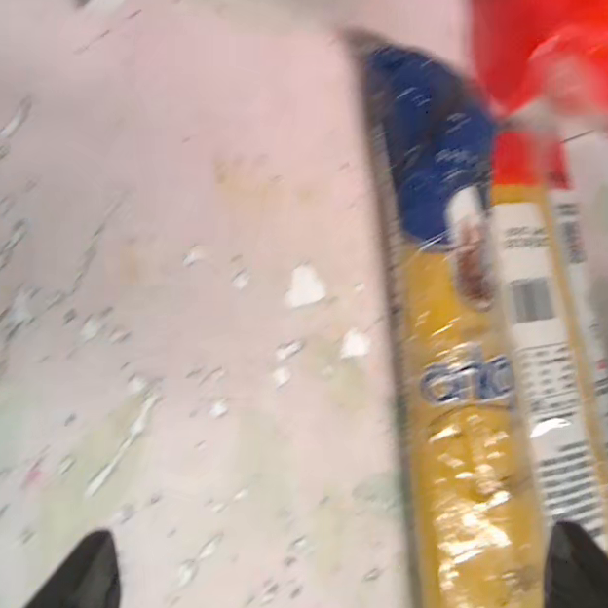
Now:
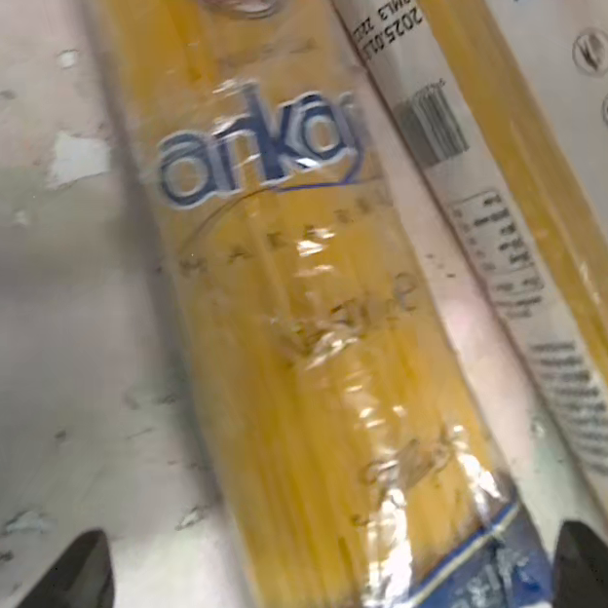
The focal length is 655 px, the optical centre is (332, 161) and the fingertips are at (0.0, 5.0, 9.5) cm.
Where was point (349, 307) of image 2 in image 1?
[507, 480]
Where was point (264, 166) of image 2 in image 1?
[478, 391]
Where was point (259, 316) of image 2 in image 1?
[464, 472]
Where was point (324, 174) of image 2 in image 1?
[502, 402]
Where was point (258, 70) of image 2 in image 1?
[480, 339]
